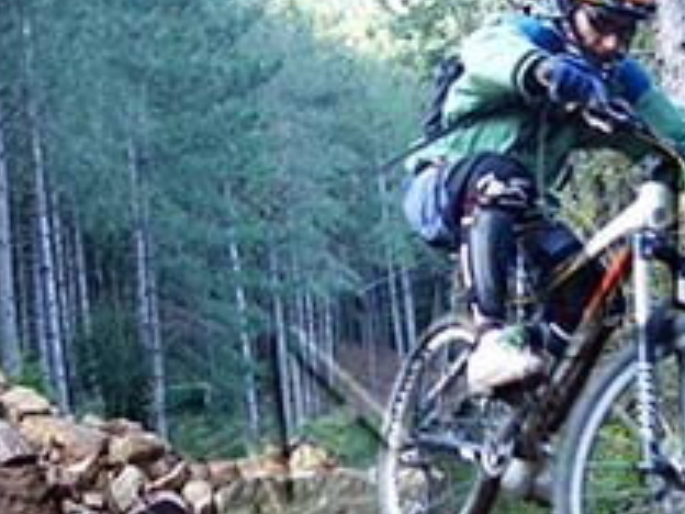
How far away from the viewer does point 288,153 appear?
38234 millimetres

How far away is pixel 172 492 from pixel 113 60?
70.1 feet

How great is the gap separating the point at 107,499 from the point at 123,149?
20.7 meters

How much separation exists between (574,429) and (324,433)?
7.30 metres

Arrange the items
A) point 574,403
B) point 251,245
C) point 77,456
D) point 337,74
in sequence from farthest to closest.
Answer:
point 337,74
point 251,245
point 77,456
point 574,403

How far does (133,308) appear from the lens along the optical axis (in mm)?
29187

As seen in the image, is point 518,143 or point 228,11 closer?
point 518,143

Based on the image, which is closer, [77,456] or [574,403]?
[574,403]

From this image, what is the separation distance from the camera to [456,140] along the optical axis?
170 inches

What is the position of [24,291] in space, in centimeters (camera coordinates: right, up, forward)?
(-601, -66, 2894)

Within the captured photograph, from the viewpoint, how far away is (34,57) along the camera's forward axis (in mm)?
25062

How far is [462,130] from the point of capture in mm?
4321

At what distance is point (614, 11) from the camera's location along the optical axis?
12.8ft

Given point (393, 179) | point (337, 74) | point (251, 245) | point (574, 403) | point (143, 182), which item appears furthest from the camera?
point (337, 74)

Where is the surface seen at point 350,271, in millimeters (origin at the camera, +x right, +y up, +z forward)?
(219, -413, 40930)

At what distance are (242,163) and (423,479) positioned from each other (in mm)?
26871

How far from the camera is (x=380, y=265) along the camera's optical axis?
4402 centimetres

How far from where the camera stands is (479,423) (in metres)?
4.77

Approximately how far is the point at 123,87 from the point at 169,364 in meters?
6.00

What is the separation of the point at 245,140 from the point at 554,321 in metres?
27.7

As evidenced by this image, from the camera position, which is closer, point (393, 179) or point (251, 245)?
point (251, 245)

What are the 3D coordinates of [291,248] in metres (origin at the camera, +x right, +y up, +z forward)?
(-1.22, 0.18, 36.56)

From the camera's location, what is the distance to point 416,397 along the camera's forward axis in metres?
5.15
